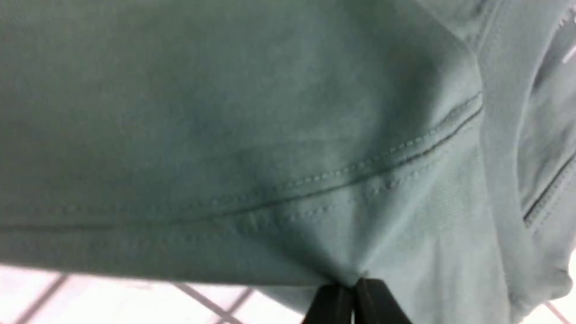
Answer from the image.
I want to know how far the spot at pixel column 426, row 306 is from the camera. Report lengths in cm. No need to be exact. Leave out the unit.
17

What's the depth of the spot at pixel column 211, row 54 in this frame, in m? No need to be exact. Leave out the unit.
0.16

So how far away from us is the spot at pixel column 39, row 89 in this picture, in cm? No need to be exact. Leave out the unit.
15

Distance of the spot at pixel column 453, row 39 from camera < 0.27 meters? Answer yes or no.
yes

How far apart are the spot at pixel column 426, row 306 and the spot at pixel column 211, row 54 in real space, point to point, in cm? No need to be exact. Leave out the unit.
10

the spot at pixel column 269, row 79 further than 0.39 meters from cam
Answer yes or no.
no

